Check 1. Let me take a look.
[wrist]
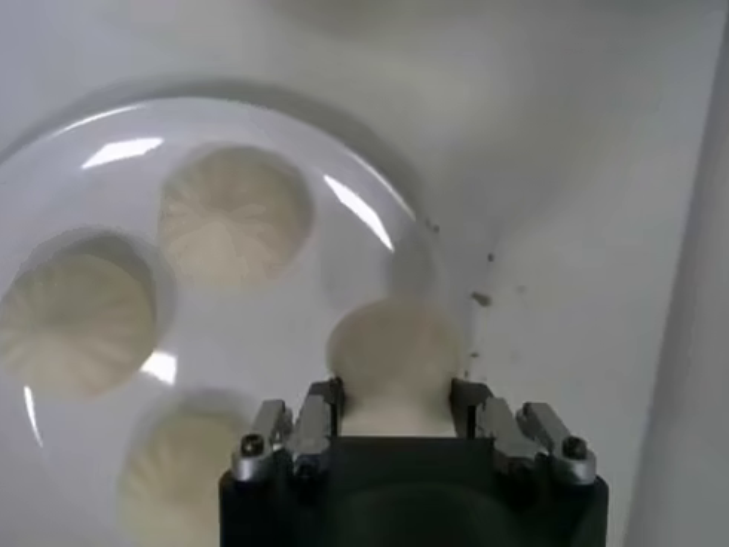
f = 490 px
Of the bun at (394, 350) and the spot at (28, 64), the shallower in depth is the bun at (394, 350).
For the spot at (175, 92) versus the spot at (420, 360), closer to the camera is the spot at (420, 360).
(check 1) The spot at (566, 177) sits 13.7 inches from the camera.
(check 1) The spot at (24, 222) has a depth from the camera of 10.8 inches.
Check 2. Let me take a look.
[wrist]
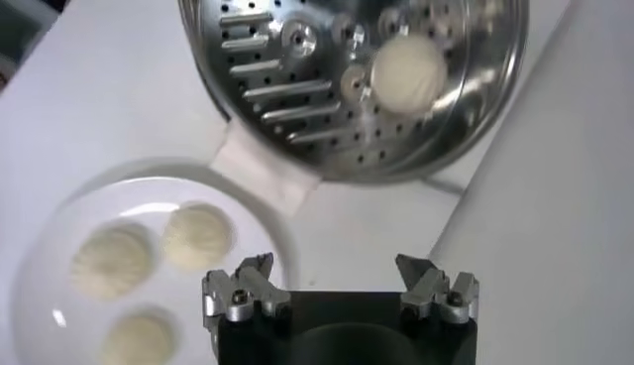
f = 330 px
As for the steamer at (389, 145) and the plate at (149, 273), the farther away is the plate.
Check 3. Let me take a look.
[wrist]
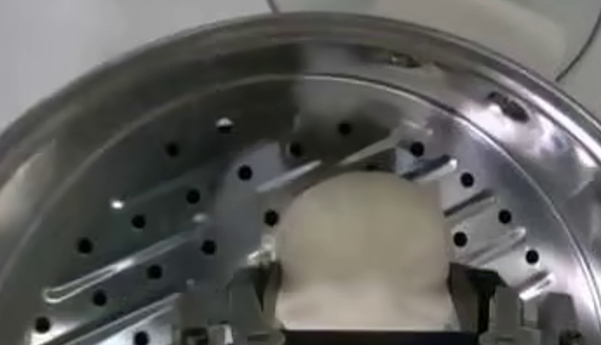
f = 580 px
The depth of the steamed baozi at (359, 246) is 8.8 inches.
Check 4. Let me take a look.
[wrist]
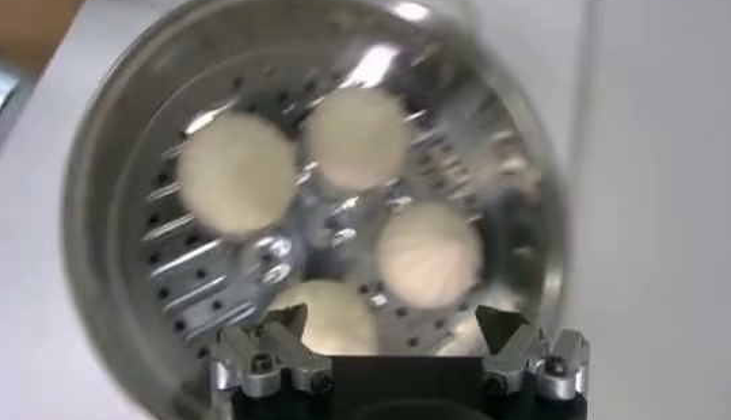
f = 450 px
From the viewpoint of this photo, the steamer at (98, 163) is 9.3 inches away.
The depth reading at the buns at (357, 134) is 11.9 inches.
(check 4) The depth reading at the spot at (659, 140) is 20.6 inches.
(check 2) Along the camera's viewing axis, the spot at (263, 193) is 10.5 inches out.
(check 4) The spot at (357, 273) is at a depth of 12.6 inches.
